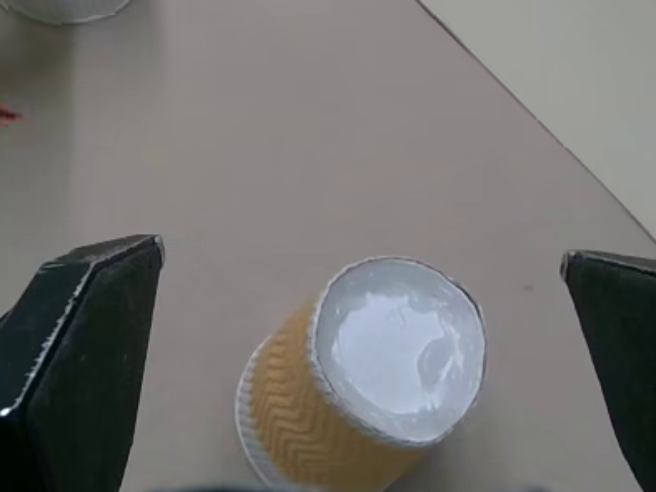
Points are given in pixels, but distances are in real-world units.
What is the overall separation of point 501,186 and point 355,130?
76 mm

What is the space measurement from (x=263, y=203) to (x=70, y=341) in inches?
8.58

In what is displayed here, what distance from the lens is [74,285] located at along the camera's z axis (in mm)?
72

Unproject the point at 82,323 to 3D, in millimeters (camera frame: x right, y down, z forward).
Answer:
(-26, 8, 69)

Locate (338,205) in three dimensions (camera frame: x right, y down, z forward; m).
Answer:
(0.005, -0.018, 0.291)

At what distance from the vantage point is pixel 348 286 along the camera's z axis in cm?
18.4

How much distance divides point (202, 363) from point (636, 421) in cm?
18.2

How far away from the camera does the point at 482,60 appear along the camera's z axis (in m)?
0.355

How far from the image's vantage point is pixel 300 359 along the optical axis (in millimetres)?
180

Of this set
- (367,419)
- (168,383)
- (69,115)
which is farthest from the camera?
(69,115)

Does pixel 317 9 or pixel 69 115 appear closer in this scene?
pixel 69 115

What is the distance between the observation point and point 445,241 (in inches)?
11.64

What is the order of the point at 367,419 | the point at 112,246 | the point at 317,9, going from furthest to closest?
the point at 317,9 → the point at 367,419 → the point at 112,246

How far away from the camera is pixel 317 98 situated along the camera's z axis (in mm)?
315

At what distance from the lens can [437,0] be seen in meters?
0.367

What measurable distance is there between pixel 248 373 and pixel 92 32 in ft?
0.578

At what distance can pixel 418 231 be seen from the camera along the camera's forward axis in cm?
29.5

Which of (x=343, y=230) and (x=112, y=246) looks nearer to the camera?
(x=112, y=246)

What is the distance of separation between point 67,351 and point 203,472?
0.177 meters

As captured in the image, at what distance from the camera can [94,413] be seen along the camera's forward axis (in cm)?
7.2

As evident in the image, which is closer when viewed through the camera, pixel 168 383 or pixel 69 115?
pixel 168 383

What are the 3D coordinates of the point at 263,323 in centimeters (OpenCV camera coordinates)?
(-2.5, 3.0, 25.8)

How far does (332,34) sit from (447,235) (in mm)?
123
